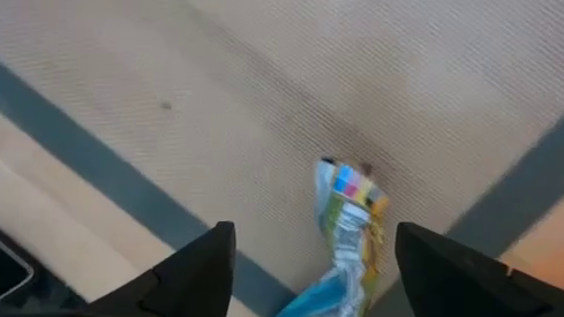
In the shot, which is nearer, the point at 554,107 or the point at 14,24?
the point at 554,107

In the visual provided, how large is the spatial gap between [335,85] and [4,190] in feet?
0.68

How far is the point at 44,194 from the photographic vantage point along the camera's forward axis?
0.22 meters

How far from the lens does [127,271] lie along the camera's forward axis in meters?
0.21

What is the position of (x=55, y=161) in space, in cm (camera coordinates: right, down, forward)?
(-12.8, 0.2, 20.9)

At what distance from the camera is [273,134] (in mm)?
177

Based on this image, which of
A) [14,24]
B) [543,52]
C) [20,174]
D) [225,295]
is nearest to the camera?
[225,295]

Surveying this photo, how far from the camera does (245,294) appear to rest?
0.20 metres

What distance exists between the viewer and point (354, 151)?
170 mm

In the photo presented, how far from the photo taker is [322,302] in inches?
6.66

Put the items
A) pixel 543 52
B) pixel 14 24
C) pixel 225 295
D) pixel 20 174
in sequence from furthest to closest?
pixel 20 174, pixel 14 24, pixel 543 52, pixel 225 295

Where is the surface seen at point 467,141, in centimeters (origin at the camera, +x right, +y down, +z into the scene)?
(7.9, -0.7, 15.8)

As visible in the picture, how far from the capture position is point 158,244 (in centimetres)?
20.6

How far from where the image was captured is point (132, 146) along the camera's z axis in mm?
196

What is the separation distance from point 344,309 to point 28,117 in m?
0.20

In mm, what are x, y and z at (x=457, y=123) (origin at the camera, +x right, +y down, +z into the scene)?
(74, -15, 158)

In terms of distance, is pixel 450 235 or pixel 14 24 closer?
pixel 450 235

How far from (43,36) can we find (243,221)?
0.463 ft

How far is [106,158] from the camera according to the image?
20.1 centimetres

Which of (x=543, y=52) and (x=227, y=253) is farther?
(x=543, y=52)

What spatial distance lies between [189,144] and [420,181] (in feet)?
0.37

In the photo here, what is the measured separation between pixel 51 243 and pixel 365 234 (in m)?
0.19
